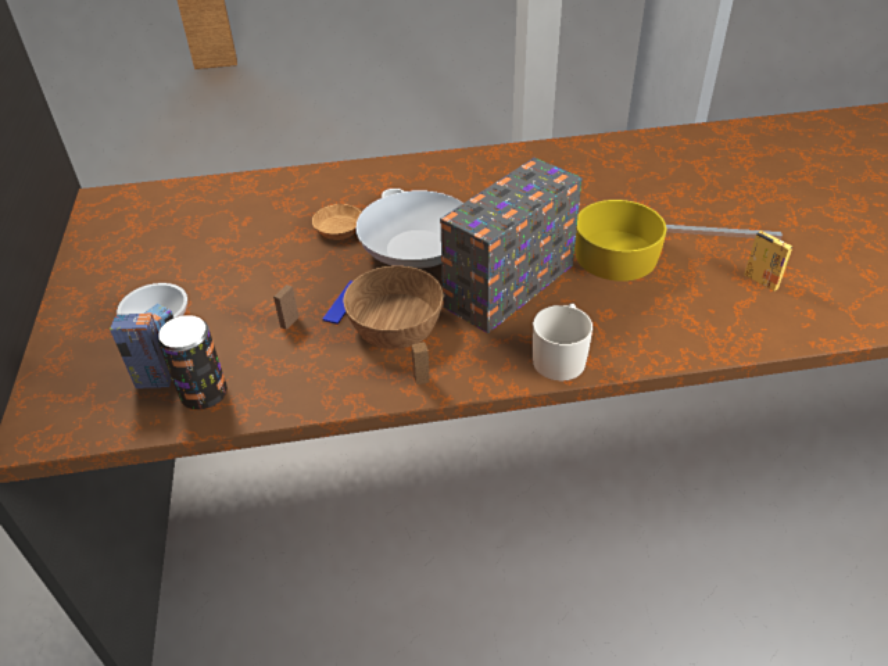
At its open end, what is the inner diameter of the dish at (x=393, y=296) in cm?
14.5
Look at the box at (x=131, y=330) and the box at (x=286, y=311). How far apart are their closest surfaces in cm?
16.9
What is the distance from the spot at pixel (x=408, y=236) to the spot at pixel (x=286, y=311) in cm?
28.3
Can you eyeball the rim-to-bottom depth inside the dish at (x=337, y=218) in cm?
1.7
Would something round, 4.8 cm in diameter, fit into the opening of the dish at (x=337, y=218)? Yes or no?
yes
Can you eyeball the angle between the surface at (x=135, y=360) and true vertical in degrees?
0
